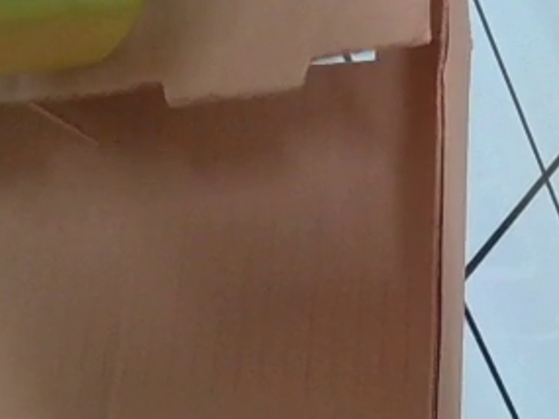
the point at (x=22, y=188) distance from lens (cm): 15.1
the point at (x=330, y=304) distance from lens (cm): 13.1
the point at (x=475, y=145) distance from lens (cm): 31.0
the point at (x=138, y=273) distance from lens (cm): 14.1
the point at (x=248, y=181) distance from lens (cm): 14.1
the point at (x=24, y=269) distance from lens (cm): 14.6
